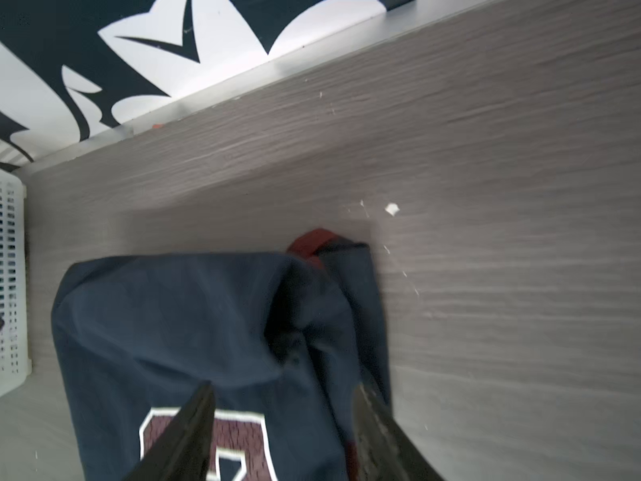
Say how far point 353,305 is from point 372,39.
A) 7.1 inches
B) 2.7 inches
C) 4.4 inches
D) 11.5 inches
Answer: A
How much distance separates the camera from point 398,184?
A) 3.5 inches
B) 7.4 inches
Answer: B
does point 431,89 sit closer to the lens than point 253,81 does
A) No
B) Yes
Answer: B
